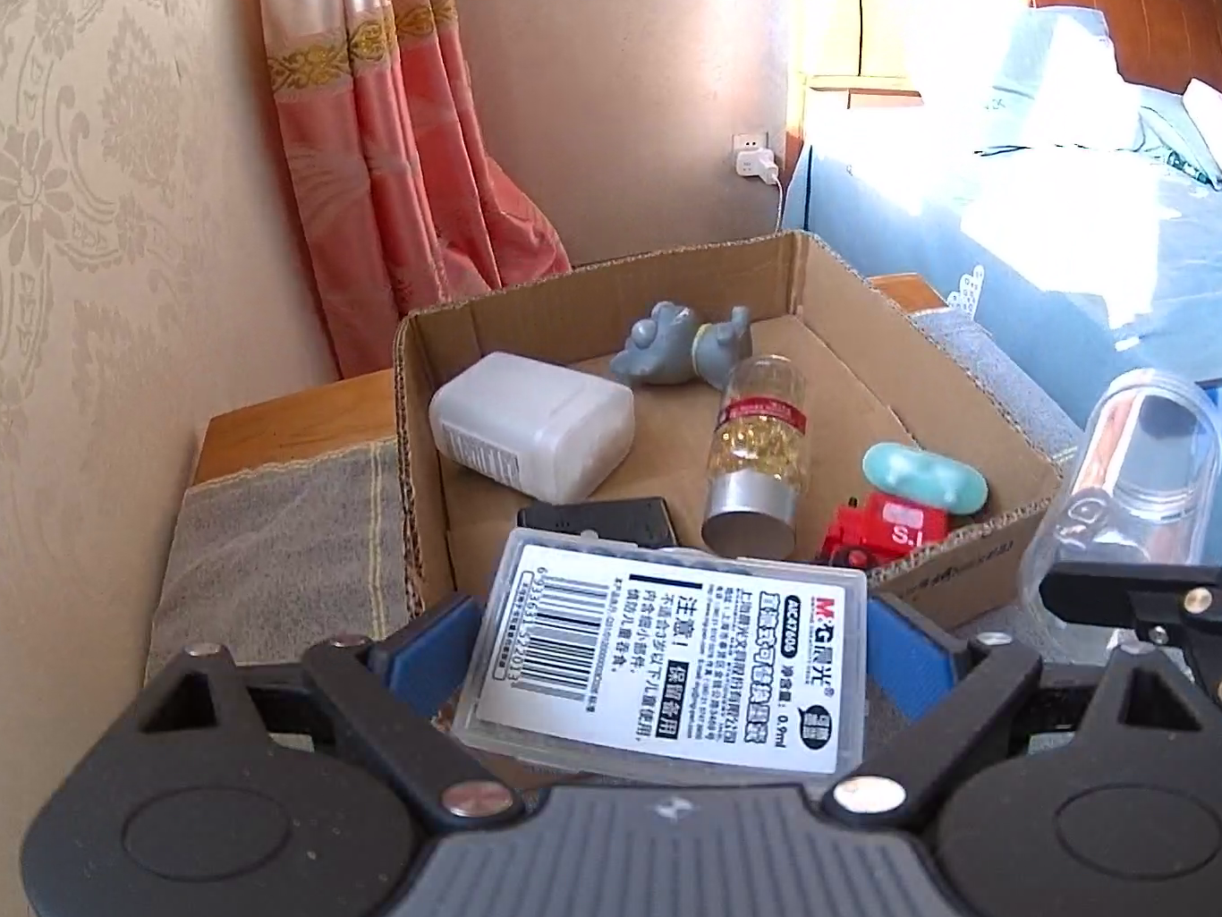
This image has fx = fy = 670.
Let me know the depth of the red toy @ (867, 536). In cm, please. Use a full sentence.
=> From where the picture was taken, the red toy @ (867, 536) is about 26.2 cm away.
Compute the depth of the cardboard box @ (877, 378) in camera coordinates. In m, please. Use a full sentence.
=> Relative to the camera, the cardboard box @ (877, 378) sits at a depth of 0.363 m.
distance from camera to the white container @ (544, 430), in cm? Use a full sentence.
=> The white container @ (544, 430) lies at roughly 28.5 cm from the camera.
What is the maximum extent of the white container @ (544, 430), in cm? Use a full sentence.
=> Measured end to end, the white container @ (544, 430) is approximately 9.7 cm.
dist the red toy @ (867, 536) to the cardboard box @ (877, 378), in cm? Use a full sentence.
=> The segment joining the red toy @ (867, 536) and the cardboard box @ (877, 378) has a length of 13.1 cm.
